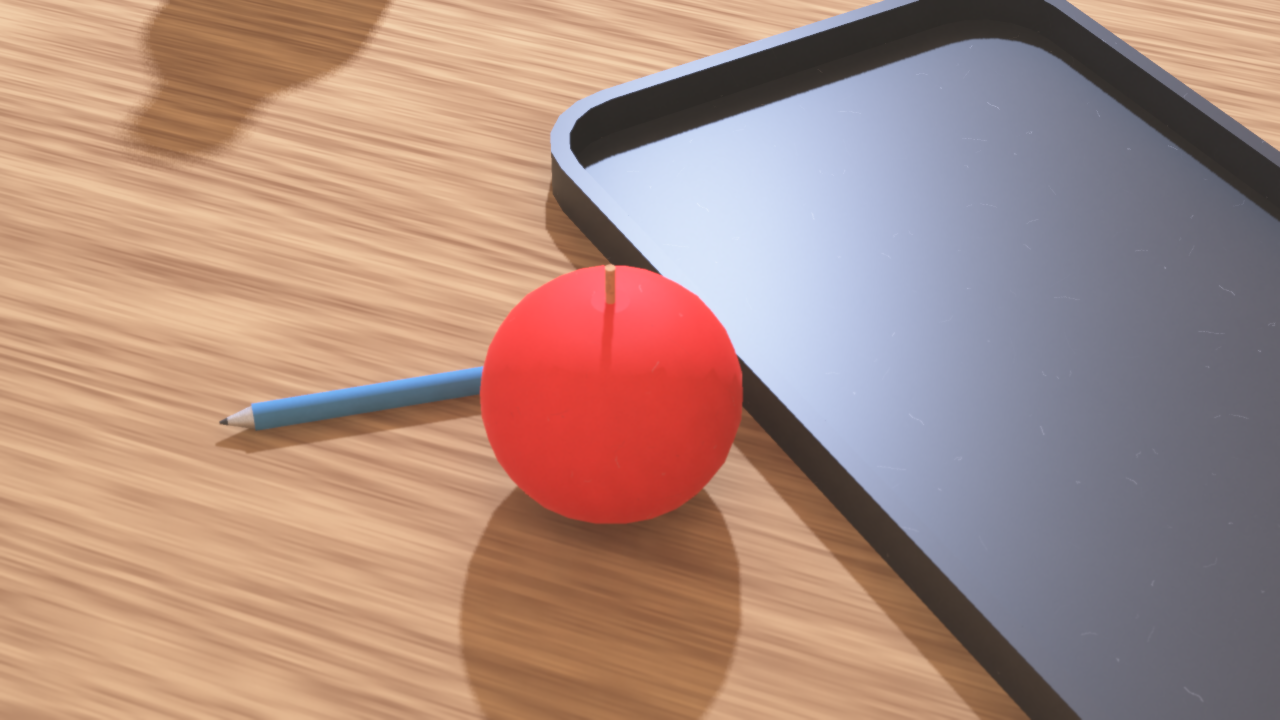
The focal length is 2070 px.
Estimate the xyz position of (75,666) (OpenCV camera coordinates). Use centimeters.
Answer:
(-13.4, 7.3, 49.1)

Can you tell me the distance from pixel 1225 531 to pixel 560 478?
6.65 inches

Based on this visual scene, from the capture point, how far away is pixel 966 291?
0.594 metres

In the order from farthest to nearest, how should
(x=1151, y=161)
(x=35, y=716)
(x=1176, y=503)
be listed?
(x=1151, y=161)
(x=1176, y=503)
(x=35, y=716)

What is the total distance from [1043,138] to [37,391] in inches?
12.38

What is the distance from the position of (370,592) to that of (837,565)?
11.6cm

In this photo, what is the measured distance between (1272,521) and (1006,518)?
6.7cm

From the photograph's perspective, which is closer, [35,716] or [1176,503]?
[35,716]

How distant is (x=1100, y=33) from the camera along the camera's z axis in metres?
0.675

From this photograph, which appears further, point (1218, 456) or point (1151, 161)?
point (1151, 161)

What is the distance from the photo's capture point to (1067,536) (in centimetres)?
51.9

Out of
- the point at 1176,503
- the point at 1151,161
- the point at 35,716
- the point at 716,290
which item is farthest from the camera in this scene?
the point at 1151,161

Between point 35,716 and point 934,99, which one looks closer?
point 35,716

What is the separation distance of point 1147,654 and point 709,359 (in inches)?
4.93

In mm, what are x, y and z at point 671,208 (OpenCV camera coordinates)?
(10, -46, 624)

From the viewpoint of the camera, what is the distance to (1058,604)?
502mm

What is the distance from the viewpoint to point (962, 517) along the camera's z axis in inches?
20.65

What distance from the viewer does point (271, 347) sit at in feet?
1.902

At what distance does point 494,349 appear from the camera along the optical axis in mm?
509

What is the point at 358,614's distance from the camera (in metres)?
0.504

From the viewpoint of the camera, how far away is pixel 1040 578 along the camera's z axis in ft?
1.668

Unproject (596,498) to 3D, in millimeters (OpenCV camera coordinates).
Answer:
(-10, 33, 497)
